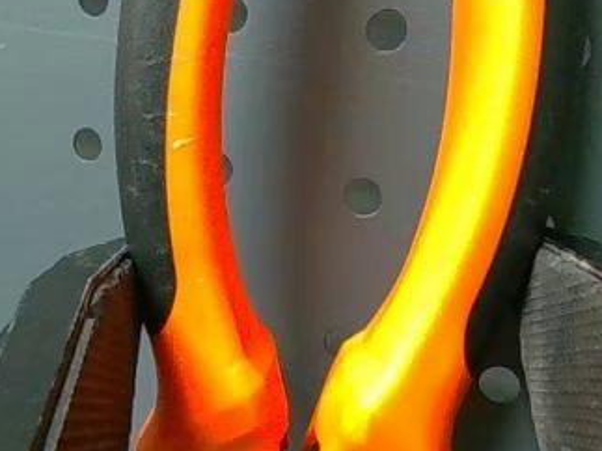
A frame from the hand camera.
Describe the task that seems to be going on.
Grasping a pair of pliers
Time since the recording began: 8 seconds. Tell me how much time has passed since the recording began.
8 seconds have passed since the recording began.
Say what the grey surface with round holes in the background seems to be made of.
It seems to be made of painted metal.
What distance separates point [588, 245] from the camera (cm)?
8.7 cm
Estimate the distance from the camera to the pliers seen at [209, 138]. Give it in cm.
8.4 cm
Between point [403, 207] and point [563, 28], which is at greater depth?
Point [403, 207]
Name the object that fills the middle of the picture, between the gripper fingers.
Orange-and-black pliers handles
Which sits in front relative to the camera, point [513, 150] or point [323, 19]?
Point [513, 150]
